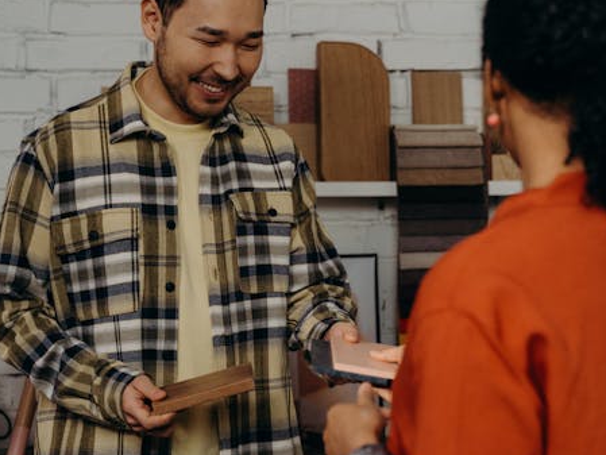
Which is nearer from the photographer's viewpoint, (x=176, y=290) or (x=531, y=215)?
(x=531, y=215)

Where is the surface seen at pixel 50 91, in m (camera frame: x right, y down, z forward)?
(-0.62, -0.34, 2.53)

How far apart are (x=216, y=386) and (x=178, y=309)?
0.28 m

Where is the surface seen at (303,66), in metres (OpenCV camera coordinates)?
(0.00, -0.41, 2.59)

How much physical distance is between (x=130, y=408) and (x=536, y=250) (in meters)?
0.87

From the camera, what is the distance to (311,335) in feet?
5.79

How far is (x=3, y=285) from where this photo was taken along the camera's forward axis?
1686 mm

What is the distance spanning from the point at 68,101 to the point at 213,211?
92 cm

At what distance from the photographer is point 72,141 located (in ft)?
5.71

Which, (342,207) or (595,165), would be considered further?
(342,207)

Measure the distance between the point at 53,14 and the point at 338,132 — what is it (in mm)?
762

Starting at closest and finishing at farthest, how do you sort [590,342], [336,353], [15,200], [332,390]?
[590,342] → [336,353] → [15,200] → [332,390]

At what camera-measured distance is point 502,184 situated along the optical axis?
2.54 m

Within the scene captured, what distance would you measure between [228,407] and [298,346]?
18cm

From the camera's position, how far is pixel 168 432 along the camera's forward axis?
162 centimetres

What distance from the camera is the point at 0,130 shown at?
2.52 metres

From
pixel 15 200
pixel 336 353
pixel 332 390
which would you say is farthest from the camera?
pixel 332 390

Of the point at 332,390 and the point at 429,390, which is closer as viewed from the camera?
the point at 429,390

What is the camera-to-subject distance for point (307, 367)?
238cm

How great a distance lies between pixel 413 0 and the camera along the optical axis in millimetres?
2622

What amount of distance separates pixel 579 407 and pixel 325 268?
106 cm

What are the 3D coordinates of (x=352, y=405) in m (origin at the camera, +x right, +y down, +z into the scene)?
(0.05, 0.19, 1.09)

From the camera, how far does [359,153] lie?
8.31 feet
